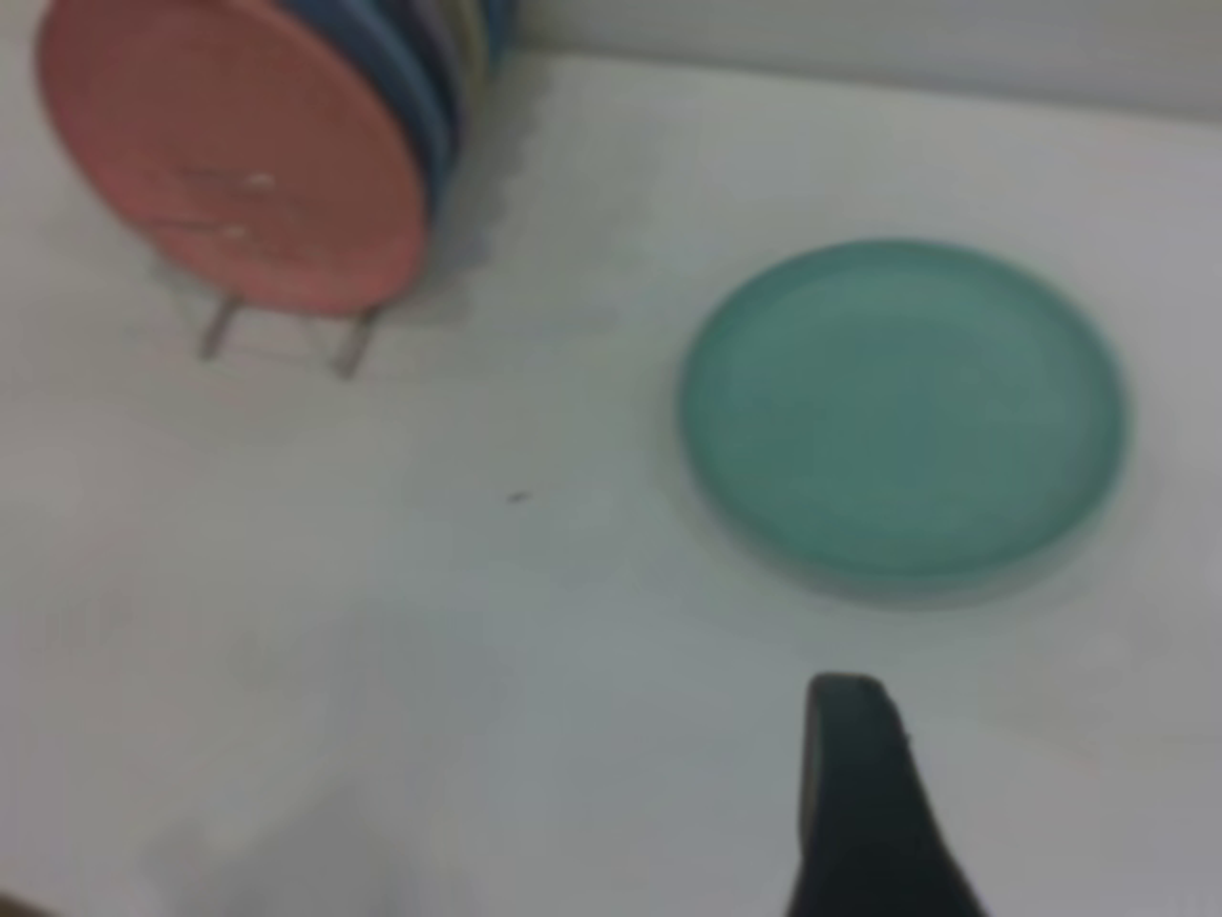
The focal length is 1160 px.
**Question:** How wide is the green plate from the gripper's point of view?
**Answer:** 20.0 cm

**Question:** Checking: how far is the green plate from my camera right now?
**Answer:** 55.0 cm

